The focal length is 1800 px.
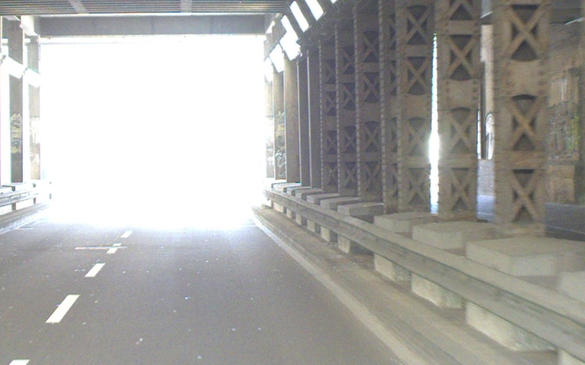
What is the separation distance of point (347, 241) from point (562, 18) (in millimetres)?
13289

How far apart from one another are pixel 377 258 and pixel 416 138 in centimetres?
238

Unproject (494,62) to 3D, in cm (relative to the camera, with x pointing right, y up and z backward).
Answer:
(200, 119, -1801)

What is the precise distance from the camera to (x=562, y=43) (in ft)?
48.0

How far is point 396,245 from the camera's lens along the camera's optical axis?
19.9m

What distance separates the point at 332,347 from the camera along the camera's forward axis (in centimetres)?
1412

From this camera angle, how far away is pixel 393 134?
26.8 meters

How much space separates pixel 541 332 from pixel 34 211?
35.1m

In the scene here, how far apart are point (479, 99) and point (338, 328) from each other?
357 centimetres

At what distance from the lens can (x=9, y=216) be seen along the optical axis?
4059 centimetres

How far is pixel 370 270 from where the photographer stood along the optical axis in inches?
819

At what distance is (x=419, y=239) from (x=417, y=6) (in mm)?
4067

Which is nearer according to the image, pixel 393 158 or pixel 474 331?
pixel 474 331

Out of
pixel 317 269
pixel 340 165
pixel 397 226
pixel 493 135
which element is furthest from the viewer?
pixel 340 165

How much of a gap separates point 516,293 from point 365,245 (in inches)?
484

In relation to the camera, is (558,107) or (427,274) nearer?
(558,107)

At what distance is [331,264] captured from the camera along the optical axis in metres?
24.3

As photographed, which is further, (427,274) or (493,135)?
(493,135)

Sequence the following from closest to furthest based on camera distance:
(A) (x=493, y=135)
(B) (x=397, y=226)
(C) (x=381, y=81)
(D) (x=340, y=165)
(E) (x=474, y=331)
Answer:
1. (E) (x=474, y=331)
2. (A) (x=493, y=135)
3. (B) (x=397, y=226)
4. (C) (x=381, y=81)
5. (D) (x=340, y=165)

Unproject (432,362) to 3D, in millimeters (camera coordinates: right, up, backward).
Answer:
(1035, -1319, -13395)

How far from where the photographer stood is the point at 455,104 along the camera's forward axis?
59.3 feet

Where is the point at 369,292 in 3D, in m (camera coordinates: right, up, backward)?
(0.80, -1.14, -18.81)

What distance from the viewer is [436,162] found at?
21612 millimetres
